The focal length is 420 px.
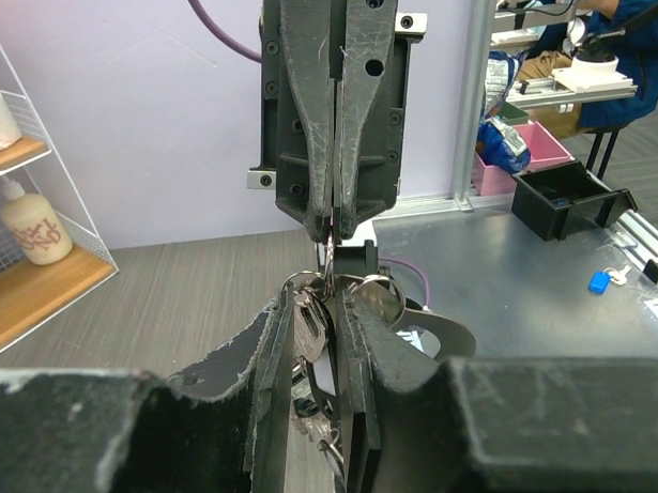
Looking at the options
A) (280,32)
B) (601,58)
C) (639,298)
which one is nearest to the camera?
(280,32)

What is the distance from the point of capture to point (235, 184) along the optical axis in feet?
2.614

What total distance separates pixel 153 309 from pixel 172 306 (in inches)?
1.26

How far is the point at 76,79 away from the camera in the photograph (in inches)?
26.15

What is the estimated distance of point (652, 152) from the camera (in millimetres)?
2579

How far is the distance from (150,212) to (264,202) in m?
0.225

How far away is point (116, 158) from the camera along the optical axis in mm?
749

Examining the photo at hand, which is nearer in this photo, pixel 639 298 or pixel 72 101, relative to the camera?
pixel 639 298

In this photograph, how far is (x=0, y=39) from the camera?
616 mm

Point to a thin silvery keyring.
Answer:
[327,256]

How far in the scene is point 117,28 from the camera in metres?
0.628

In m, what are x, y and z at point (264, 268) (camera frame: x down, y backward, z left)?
(0.040, -0.744, 0.114)

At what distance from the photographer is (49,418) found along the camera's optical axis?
31 millimetres

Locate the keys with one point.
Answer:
[309,330]

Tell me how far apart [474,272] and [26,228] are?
77.2 centimetres

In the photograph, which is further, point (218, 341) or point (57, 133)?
point (57, 133)

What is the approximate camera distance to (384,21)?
177 millimetres

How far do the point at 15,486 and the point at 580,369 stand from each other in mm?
44

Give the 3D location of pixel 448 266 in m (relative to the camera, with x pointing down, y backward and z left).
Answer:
(0.034, -0.703, -0.200)
